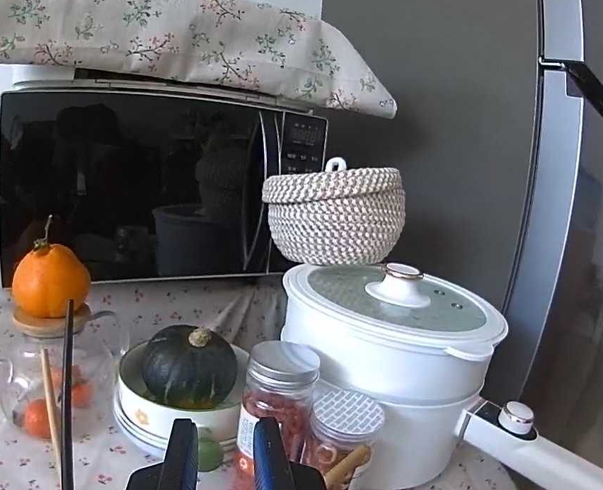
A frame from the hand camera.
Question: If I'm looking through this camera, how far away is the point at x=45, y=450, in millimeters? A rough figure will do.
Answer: 340 millimetres.

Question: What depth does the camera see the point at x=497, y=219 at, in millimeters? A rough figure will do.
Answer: 597 millimetres.

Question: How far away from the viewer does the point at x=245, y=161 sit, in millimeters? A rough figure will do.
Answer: 581 millimetres.

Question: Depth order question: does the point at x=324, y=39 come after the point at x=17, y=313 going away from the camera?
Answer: Yes.

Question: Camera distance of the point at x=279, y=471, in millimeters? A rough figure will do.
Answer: 85 millimetres.

